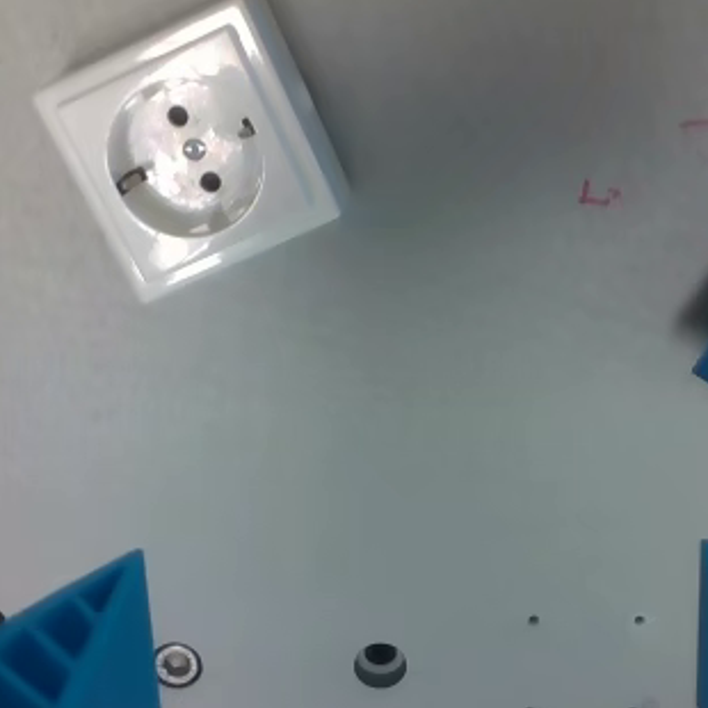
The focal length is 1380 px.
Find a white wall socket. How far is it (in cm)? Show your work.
Location: (192, 145)
Edge pixels: (88, 202), (308, 95)
Span in pixels = √((308 − 88)² + (202 − 95)²) = 245 px
True span ≈ 6.8 cm
Depth = focal length × true span ÷ span in pixels = 1380 × 6.8 ÷ 245 = 38.3 cm
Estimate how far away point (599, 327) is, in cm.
44.2
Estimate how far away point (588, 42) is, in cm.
40.6
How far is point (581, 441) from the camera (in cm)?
45.9
